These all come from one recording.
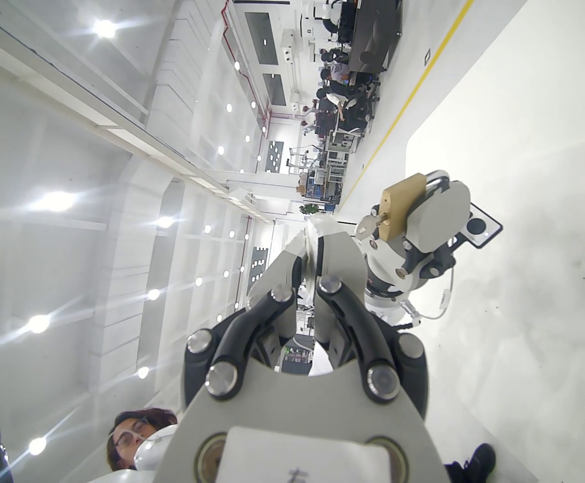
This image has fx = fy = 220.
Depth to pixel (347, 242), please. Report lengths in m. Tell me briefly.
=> Along the camera's viewing axis, pixel (347, 242) is 0.12 m out.
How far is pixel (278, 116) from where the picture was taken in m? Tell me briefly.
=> Pixel (278, 116) is at a depth of 7.48 m.
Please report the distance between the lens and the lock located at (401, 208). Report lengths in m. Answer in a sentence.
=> In camera coordinates, the lock located at (401, 208) has a depth of 0.21 m.
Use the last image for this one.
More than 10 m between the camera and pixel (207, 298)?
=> no
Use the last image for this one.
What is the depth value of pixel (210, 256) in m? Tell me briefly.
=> The camera is separated from pixel (210, 256) by 6.36 m.
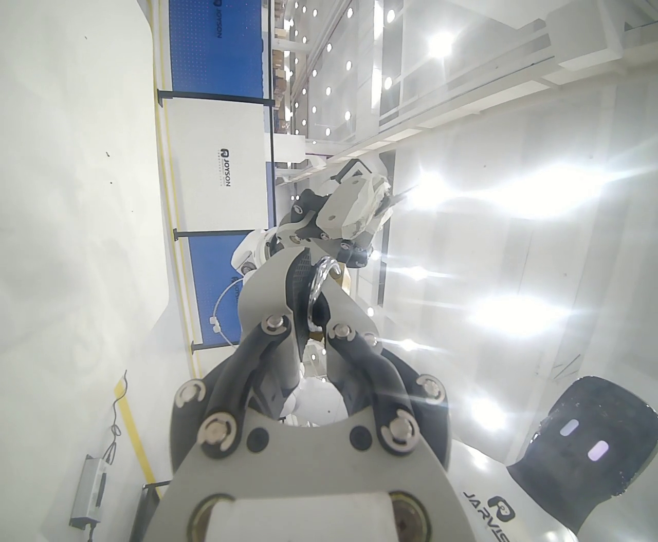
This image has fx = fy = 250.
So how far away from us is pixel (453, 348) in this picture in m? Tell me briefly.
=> The scene depth at pixel (453, 348) is 4.61 m.
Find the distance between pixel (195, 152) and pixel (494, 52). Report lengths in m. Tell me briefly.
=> Pixel (195, 152) and pixel (494, 52) sit about 4.60 m from each other.
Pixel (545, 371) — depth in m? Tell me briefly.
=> The image puts pixel (545, 371) at a depth of 3.48 m.
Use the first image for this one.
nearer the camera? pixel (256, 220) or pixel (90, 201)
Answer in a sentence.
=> Of pixel (256, 220) and pixel (90, 201), nearest the camera position is pixel (90, 201).
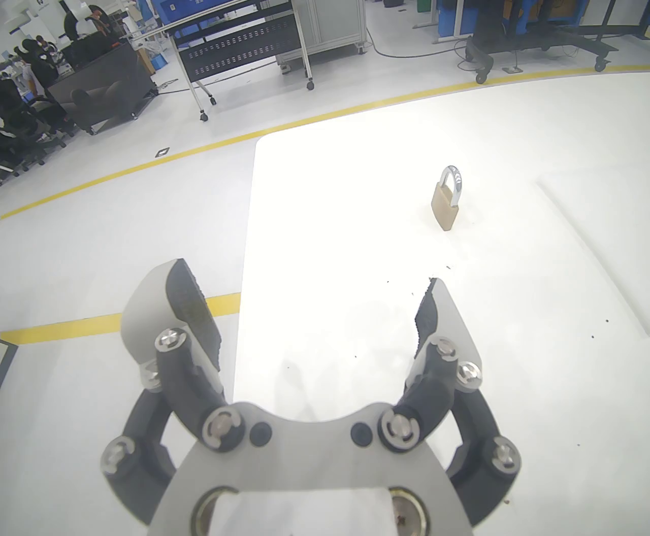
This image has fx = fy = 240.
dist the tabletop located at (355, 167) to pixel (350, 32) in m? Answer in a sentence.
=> The vector from the tabletop located at (355, 167) to pixel (350, 32) has a length of 2.89 m.
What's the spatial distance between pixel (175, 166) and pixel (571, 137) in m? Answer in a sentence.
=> The segment joining pixel (175, 166) and pixel (571, 137) has a length of 2.31 m.
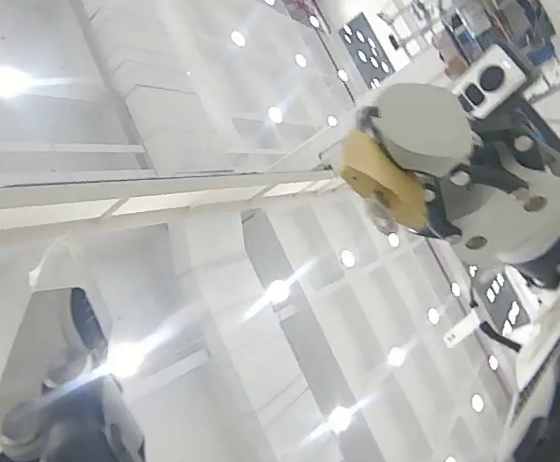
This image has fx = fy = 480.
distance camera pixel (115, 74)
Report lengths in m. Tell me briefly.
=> The camera is separated from pixel (115, 74) by 4.25 m.
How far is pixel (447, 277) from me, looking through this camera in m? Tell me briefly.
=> The scene depth at pixel (447, 277) is 7.07 m.
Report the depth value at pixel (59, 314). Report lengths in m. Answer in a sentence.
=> From where the picture was taken, pixel (59, 314) is about 0.12 m away.
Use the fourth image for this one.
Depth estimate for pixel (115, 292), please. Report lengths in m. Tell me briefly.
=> Pixel (115, 292) appears at a camera distance of 3.71 m.
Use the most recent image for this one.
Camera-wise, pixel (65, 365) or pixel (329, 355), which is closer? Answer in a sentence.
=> In the comparison between pixel (65, 365) and pixel (329, 355), the closer to the camera is pixel (65, 365).
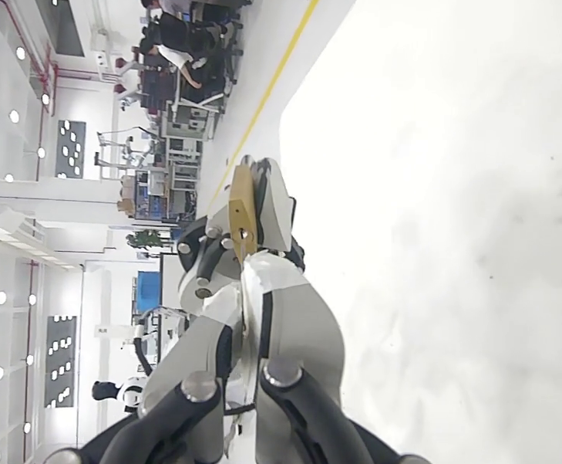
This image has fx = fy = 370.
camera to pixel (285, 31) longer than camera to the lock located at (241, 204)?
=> yes
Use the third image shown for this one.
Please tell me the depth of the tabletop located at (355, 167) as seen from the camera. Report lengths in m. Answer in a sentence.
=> The camera is separated from the tabletop located at (355, 167) by 0.36 m.
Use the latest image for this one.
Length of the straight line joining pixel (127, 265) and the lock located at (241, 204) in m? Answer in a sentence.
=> Pixel (127, 265) and the lock located at (241, 204) sit about 6.47 m from each other.
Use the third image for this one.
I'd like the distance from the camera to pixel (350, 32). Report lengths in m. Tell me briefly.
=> Pixel (350, 32) appears at a camera distance of 2.26 m.
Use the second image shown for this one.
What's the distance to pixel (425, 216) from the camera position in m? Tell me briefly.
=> The camera sees pixel (425, 216) at a depth of 5.01 m.
